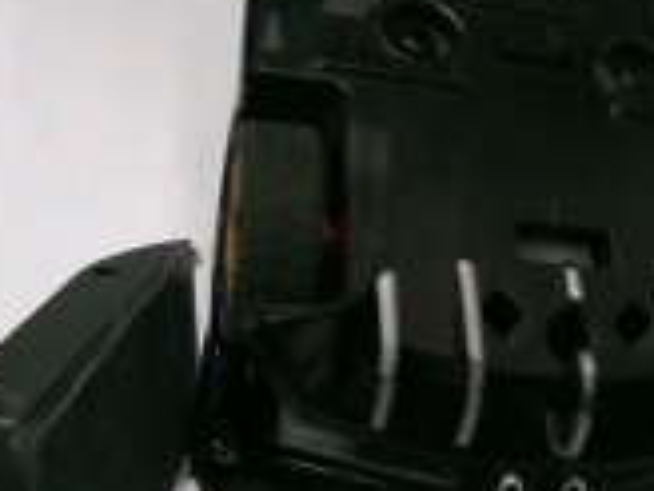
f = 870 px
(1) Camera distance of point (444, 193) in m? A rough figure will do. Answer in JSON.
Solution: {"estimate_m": 0.08}
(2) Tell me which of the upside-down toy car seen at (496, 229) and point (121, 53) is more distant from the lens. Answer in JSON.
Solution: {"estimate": "point (121, 53)"}
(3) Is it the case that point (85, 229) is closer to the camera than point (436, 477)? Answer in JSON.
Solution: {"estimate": false}
